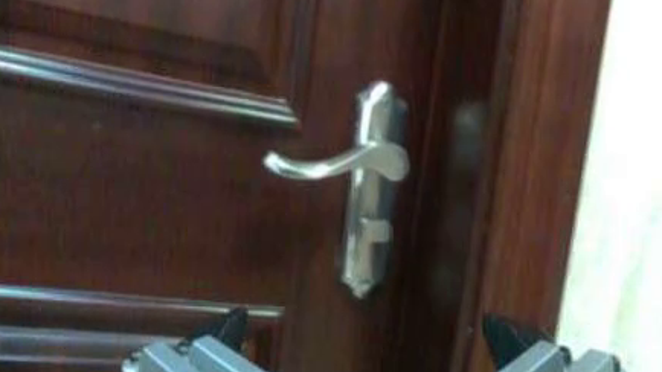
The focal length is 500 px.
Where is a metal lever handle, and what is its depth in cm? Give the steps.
Pixel: (386, 157)
Opposite edges: (264, 161), (408, 161)
Apparent span = 408 - 264 = 144 px
Real span ≈ 11.5 cm
Depth = focal length × real span / apparent span = 500 × 11.5 / 144 = 39.9 cm
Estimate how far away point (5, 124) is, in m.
0.362
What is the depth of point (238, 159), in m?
0.410
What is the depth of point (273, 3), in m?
0.406
